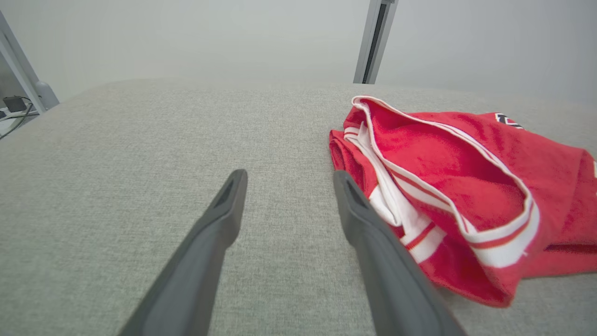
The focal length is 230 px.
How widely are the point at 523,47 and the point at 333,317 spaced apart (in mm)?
934

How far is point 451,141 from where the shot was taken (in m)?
0.186

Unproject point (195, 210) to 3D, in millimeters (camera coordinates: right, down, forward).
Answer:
(-79, 39, 175)

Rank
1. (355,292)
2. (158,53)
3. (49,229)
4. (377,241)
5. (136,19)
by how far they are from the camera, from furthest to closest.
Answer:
1. (158,53)
2. (136,19)
3. (49,229)
4. (355,292)
5. (377,241)

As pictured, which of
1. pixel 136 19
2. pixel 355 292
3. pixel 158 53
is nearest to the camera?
pixel 355 292

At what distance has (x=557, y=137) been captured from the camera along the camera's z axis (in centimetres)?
28.3

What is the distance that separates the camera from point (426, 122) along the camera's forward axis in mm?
201

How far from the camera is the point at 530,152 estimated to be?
0.590 ft

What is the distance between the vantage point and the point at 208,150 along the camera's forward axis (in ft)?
0.751

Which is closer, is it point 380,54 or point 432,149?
point 432,149

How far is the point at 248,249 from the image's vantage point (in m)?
0.154

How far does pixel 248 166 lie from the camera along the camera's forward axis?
0.213 meters

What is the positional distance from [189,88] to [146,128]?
12.7cm

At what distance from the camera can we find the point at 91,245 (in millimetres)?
151

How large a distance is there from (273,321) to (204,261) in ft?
0.288

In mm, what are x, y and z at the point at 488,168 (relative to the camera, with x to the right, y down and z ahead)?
(142, 7, 170)

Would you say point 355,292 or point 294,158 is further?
point 294,158

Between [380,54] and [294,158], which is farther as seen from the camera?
[380,54]

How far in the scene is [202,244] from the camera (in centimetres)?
6.8

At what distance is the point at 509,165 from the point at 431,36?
2.065ft

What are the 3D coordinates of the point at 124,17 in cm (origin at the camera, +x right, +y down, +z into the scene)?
(-46.3, -37.5, 59.2)

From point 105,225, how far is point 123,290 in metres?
0.056

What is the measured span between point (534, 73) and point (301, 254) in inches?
38.59
